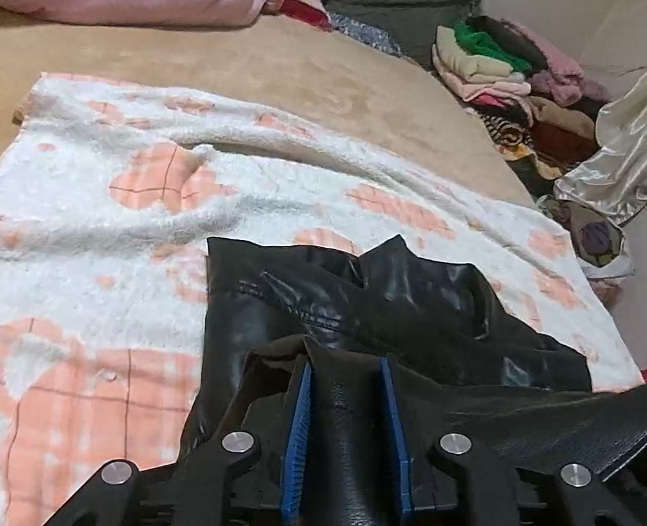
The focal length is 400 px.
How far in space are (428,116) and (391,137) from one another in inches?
14.60

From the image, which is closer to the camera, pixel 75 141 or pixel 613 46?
pixel 75 141

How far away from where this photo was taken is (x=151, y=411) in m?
0.225

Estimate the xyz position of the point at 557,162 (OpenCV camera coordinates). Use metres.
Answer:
(1.169, -0.513, 1.705)

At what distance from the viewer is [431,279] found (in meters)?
0.460

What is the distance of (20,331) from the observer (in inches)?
8.30

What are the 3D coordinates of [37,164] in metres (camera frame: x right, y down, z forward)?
(-0.288, -0.100, 0.315)

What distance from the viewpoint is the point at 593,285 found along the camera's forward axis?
1.424m

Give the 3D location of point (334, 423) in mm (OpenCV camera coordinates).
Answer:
(3, 42, 98)

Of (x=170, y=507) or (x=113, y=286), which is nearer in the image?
(x=170, y=507)

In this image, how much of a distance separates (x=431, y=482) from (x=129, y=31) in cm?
91.0

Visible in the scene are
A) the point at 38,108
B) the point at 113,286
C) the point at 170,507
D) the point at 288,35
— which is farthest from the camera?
the point at 288,35

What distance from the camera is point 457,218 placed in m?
0.636

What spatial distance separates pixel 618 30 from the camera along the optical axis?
5.531 ft

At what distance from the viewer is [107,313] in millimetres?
255

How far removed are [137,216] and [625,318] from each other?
213.7 centimetres

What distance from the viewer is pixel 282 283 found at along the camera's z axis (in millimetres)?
302

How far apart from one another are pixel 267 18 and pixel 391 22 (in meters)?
0.802

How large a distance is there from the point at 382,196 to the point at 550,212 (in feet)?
4.595

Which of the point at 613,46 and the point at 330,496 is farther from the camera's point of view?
the point at 613,46

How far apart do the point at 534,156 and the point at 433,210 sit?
1.352m

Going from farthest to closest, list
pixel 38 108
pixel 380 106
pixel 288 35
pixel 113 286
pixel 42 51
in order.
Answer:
pixel 288 35
pixel 380 106
pixel 42 51
pixel 38 108
pixel 113 286

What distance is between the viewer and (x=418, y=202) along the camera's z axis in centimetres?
60.7
